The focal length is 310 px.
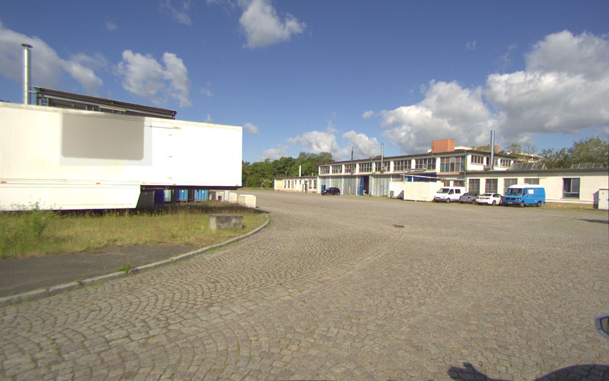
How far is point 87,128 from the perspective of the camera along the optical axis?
40.4 feet

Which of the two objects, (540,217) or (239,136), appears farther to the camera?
(540,217)

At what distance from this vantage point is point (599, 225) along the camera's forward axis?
15.9 meters

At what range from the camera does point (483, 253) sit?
7597 mm

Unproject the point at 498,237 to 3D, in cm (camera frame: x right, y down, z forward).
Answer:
(619, 139, 1011)

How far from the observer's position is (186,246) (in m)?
7.14

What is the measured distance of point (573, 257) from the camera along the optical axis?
730 cm

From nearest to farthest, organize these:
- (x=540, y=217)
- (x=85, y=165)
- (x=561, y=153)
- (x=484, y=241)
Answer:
(x=484, y=241)
(x=85, y=165)
(x=540, y=217)
(x=561, y=153)

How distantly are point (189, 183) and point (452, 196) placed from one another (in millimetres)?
38020

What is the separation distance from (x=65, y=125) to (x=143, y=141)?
232 centimetres

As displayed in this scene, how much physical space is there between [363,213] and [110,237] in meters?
14.2

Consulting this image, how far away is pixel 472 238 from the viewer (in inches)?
389

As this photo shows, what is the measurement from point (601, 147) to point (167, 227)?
94.4 m

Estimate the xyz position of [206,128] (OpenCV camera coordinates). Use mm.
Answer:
(-4080, -2495, 12637)

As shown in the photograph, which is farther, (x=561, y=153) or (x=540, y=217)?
(x=561, y=153)

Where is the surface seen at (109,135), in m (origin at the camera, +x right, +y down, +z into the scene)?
(-8.26, -2.30, 13.10)

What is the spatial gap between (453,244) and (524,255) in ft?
5.85

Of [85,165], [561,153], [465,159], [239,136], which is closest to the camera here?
[85,165]

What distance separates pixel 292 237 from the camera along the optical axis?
9.38 m

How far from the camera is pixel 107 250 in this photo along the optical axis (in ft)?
21.3

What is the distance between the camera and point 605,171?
1283 inches

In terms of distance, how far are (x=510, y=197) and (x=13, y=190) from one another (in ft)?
131

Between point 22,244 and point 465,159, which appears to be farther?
point 465,159
